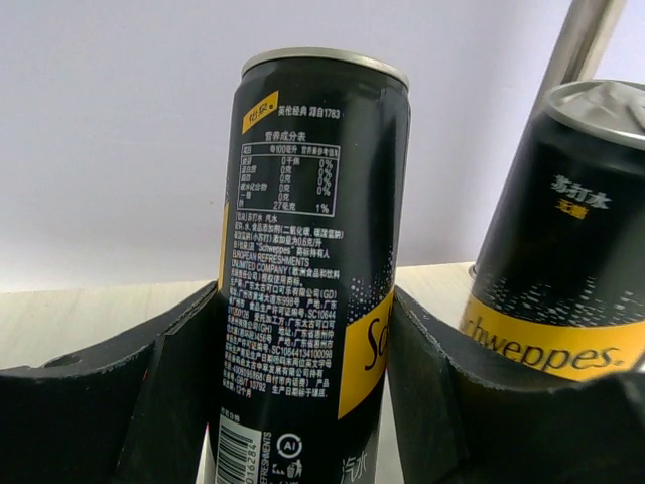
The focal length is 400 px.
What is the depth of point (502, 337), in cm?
12.4
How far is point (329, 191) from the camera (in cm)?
10.1
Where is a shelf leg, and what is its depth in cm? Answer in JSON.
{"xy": [585, 41], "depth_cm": 20.4}
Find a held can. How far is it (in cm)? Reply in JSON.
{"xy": [313, 253], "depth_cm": 10.2}
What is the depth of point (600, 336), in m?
0.105
